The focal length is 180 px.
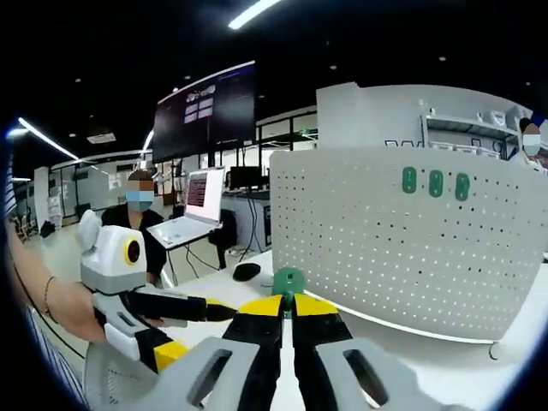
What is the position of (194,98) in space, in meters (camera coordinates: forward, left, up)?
(0.602, 0.389, 0.485)

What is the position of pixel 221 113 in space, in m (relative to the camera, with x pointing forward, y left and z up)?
(0.582, 0.238, 0.364)

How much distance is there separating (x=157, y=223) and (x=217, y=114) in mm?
664

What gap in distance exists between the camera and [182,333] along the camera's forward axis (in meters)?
0.285

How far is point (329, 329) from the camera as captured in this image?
0.065m

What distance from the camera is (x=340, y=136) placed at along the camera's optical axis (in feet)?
8.640

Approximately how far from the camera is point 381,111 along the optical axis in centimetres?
216.8

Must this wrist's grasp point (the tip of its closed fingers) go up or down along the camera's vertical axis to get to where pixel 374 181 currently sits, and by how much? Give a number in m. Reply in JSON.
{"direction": "up", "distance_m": 0.108}

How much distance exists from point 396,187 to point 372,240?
0.366ft

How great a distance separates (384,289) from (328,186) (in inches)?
9.86

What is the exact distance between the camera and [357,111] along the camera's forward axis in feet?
7.842

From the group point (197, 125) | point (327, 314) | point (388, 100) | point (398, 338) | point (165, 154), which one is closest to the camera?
point (327, 314)

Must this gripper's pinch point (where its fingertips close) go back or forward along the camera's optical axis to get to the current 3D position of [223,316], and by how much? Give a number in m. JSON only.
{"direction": "forward", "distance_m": 0.060}

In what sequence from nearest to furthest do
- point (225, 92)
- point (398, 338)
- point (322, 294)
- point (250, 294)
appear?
point (398, 338), point (322, 294), point (250, 294), point (225, 92)

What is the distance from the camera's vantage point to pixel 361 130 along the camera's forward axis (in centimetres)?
241.5

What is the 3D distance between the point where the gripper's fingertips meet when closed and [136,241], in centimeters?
16.1

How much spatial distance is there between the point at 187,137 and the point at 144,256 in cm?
67.1

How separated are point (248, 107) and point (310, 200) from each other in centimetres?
41.1

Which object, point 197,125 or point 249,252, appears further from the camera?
point 249,252

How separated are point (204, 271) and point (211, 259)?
1.052ft

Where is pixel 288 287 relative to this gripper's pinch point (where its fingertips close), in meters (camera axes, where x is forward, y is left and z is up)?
(0.000, 0.008, -0.003)

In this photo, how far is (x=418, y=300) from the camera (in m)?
0.254

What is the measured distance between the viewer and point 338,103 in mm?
2536

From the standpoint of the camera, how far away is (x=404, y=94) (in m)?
1.858

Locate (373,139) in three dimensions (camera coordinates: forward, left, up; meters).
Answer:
(2.333, -1.333, 1.064)

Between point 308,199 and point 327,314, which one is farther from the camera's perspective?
point 308,199

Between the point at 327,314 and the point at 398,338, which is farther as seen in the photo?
the point at 398,338
